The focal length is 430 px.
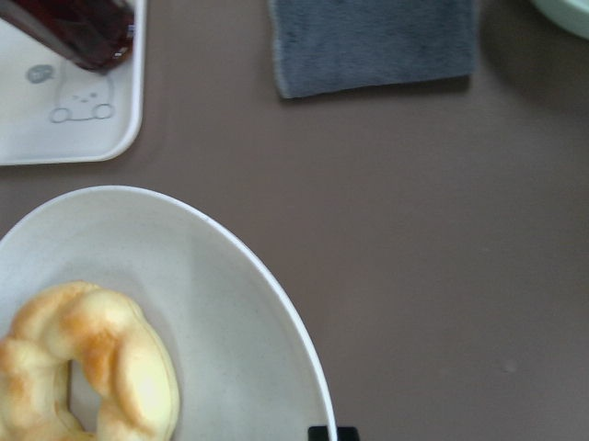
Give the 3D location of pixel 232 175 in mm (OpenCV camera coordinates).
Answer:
(-45, -31, 301)

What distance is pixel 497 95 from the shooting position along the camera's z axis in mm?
266

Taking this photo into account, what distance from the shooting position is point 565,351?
0.238 metres

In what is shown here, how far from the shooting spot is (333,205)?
0.282 m

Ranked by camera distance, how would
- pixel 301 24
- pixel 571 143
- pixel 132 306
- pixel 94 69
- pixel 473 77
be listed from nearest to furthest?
pixel 132 306
pixel 571 143
pixel 473 77
pixel 301 24
pixel 94 69

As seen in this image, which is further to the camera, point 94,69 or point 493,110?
point 94,69

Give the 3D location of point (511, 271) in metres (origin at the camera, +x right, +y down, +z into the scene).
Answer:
(0.127, 0.031, 0.250)

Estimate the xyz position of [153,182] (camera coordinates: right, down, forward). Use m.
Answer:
(-0.106, -0.027, 0.316)

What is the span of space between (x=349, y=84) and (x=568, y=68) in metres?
0.133

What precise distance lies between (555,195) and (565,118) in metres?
0.048

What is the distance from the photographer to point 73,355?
168 millimetres

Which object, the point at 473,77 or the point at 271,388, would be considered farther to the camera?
the point at 473,77

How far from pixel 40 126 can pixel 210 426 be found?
11.86 inches

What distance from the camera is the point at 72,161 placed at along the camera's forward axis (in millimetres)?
330

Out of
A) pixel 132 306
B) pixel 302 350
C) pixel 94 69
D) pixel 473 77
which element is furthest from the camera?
pixel 94 69

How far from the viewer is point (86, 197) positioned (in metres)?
0.168

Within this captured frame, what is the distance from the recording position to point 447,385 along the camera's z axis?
0.825 feet

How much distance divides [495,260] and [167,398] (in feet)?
0.643

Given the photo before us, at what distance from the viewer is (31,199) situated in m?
0.344

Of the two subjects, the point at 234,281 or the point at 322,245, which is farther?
the point at 322,245

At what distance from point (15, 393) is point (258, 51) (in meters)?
0.255

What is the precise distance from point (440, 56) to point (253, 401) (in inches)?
9.32

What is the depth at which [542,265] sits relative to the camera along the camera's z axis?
247mm
